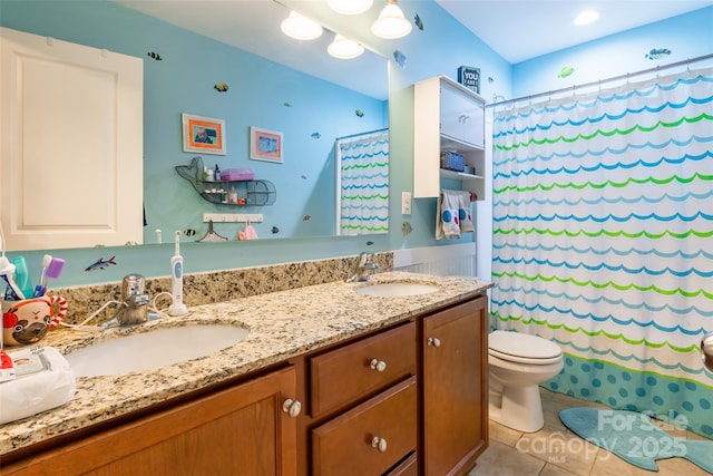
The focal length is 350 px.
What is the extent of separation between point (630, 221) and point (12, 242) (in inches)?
104

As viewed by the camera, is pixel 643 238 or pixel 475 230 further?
pixel 475 230

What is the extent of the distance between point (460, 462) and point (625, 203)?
168cm

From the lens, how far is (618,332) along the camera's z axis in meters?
2.05

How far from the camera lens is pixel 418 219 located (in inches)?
79.5

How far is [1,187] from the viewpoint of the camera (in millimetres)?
808

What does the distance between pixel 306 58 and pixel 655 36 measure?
243 cm

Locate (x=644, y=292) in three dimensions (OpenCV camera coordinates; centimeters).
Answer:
(161, 31, 196)

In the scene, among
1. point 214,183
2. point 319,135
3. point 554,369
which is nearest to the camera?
point 214,183

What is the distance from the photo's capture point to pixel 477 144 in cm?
217

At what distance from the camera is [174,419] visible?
57 cm

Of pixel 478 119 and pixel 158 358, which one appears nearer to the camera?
pixel 158 358

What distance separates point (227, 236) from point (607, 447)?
204cm

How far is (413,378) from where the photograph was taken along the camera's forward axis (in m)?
1.11

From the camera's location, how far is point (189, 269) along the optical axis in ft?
3.64

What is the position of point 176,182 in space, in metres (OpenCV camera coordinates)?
(-0.55, -0.17, 1.07)

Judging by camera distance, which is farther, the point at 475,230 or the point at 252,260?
the point at 475,230

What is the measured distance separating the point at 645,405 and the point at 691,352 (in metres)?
0.39

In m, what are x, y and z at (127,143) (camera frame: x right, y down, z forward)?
(-0.64, -0.27, 0.98)

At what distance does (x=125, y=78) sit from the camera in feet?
3.20

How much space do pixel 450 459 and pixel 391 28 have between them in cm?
179

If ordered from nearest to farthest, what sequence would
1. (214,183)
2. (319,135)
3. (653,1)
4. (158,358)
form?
(158,358), (214,183), (319,135), (653,1)

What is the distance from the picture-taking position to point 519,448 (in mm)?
1744
